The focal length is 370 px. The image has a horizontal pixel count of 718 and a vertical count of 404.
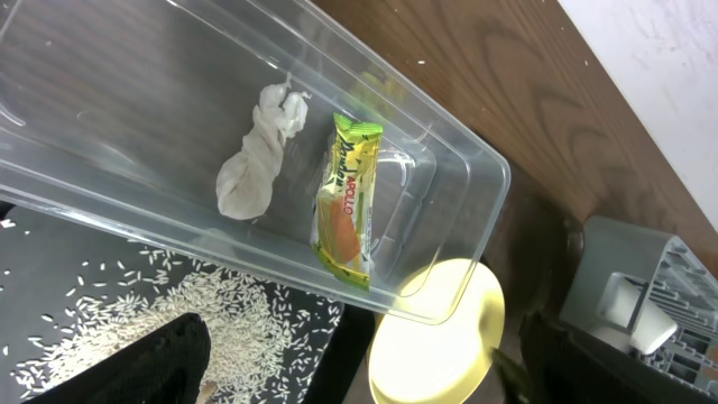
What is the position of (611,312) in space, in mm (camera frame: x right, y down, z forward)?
(322, 141, 464)

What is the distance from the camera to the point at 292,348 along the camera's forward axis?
0.317m

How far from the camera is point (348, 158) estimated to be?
0.271 m

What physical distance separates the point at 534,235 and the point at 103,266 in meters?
0.454

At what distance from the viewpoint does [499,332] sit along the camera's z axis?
0.413 meters

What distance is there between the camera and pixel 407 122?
12.58 inches

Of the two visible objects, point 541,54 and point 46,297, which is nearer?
point 46,297

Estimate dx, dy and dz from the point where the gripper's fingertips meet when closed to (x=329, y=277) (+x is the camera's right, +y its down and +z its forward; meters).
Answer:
(-0.020, 0.014, 0.140)

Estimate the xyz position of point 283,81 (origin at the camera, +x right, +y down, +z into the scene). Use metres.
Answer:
(-0.059, -0.092, 0.275)

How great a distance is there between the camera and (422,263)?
1.035 feet

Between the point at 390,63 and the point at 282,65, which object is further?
the point at 390,63

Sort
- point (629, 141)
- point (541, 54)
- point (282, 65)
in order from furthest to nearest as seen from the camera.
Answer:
point (629, 141), point (541, 54), point (282, 65)

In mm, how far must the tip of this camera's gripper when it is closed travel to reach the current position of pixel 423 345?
312

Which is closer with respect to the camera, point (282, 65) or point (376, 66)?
point (376, 66)

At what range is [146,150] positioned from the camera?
23.9 cm

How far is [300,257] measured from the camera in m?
0.277

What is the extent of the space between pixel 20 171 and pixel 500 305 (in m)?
0.425

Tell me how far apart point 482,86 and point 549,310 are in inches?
12.97

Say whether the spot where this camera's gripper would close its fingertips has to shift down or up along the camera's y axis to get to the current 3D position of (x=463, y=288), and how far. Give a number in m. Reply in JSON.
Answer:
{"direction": "down", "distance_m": 0.029}

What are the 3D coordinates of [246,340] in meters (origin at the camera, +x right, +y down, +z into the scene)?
(-0.094, 0.112, 0.294)

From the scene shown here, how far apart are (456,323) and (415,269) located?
10.7cm

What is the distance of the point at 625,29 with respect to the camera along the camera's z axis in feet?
1.591

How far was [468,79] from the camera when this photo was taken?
0.370 meters

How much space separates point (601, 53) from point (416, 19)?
0.303 metres

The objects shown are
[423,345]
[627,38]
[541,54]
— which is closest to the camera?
[423,345]

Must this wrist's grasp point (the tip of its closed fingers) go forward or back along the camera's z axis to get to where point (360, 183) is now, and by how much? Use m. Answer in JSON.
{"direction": "forward", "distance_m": 0.176}

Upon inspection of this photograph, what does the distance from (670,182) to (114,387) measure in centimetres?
83.1
